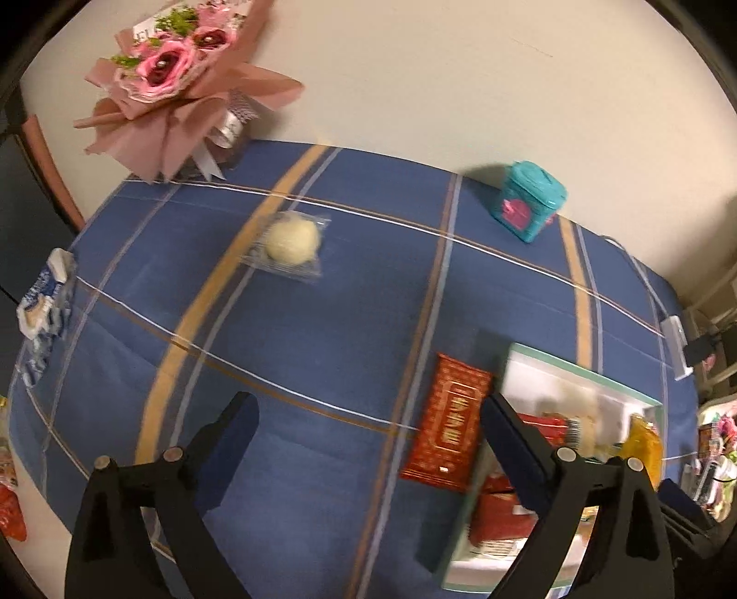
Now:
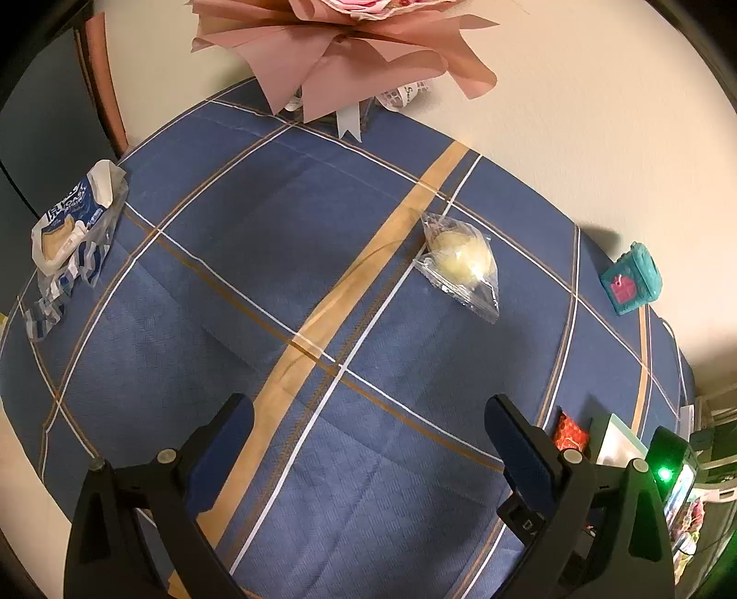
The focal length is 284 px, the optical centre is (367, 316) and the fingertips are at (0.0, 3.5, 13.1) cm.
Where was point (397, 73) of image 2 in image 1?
[206, 121]
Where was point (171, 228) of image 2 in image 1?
[105, 286]
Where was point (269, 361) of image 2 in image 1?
[160, 358]
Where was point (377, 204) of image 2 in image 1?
[233, 223]
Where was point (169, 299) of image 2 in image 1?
[106, 333]
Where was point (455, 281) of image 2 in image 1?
[281, 262]
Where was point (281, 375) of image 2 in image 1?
[167, 366]
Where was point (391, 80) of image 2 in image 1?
[204, 129]
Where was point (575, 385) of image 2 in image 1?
[458, 325]
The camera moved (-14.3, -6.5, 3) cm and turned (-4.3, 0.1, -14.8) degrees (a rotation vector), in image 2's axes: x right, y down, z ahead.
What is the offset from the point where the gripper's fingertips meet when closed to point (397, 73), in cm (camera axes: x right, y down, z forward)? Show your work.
Same point in image 1: (206, 121)
Lens distortion: too large to triangulate
Depth ~ 17.5 cm
Right of the camera ~ 2.6 cm
Down from the camera ~ -20.8 cm
Offset = (right, down, depth) - fingertips = (2.6, -20.8, 17.5) - (0.0, 3.5, 13.1) = (2.6, -24.3, 4.4) cm
Between the fingers? no
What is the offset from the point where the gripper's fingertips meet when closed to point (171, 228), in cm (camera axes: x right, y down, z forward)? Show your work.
Same point in image 1: (105, 286)
Lens distortion: too large to triangulate
Depth ~ 22.8 cm
Right of the camera ~ -20.0 cm
Down from the camera ~ -8.9 cm
Offset = (right, down, depth) - fingertips = (-20.0, -8.9, 22.8) - (0.0, 3.5, 13.1) = (-20.0, -12.4, 9.7) cm
Between the fingers? no
